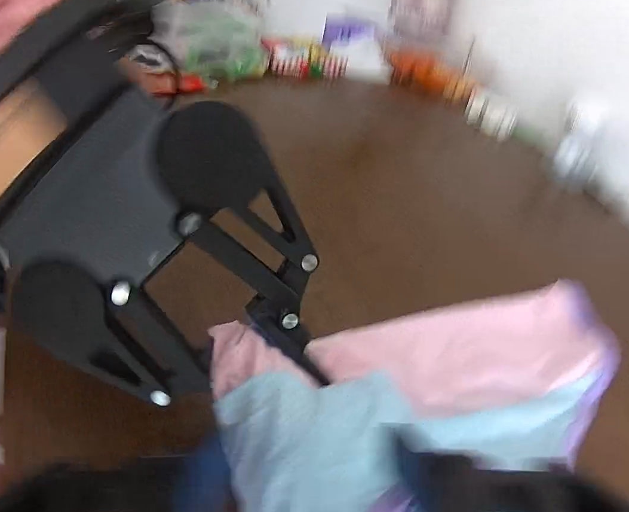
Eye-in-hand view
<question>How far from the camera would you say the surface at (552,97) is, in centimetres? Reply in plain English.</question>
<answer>In this image, the depth of the surface at (552,97) is roughly 70.6 centimetres.</answer>
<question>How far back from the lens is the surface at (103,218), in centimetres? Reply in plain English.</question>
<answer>The surface at (103,218) has a depth from the camera of 14.9 centimetres.</answer>
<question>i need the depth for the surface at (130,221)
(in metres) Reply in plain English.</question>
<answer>The camera sees the surface at (130,221) at a depth of 0.154 metres.</answer>
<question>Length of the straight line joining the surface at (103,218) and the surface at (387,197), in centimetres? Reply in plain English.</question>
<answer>Straight-line distance, the surface at (103,218) to the surface at (387,197): 33.6 centimetres.</answer>
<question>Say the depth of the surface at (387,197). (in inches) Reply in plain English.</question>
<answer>The z-distance from the camera to the surface at (387,197) is 17.6 inches.</answer>
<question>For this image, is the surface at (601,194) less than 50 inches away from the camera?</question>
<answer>Yep</answer>
